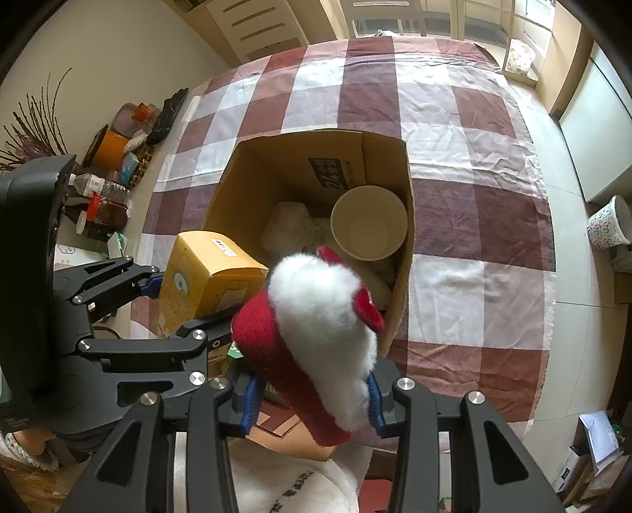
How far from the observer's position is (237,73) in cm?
47.3

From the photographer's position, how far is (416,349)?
0.259m

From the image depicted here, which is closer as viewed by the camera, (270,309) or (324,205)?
(270,309)

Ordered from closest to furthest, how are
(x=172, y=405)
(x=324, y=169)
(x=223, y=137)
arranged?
(x=172, y=405), (x=324, y=169), (x=223, y=137)

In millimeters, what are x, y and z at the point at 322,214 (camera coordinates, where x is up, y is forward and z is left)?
(68, 288, -10)

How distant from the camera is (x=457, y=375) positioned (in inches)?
9.24

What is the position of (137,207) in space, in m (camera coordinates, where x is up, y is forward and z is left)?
(0.175, 0.524, 0.492)

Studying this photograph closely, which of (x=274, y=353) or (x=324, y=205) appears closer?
(x=274, y=353)

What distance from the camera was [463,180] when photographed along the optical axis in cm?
26.4

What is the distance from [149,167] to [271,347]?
2.391 ft

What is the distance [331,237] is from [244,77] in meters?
0.533

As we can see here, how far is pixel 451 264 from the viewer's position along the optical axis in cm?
25.9

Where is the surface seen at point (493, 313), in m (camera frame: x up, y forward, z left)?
(-0.052, 0.231, -0.216)

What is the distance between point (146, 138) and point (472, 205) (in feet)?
2.969

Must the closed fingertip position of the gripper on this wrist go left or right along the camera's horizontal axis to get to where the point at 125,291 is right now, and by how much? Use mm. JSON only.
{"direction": "left", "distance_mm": 138}

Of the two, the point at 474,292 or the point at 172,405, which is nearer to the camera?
the point at 172,405

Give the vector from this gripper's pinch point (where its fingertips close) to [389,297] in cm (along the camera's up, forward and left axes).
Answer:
(1.0, 9.9, -7.2)

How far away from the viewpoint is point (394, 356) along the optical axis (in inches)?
10.49

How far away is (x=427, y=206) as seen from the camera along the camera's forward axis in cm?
27.9

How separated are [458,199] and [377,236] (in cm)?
15.3

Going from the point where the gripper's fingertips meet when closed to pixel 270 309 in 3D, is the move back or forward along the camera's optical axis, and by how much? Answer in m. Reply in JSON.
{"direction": "back", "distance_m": 0.040}

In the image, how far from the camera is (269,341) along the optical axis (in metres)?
0.085

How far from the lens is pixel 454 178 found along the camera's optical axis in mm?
269

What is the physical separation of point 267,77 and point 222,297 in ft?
1.817

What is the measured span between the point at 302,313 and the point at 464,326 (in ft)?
0.817

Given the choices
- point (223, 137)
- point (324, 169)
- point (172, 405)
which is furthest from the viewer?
point (223, 137)

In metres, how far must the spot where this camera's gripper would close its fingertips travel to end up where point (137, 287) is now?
0.133
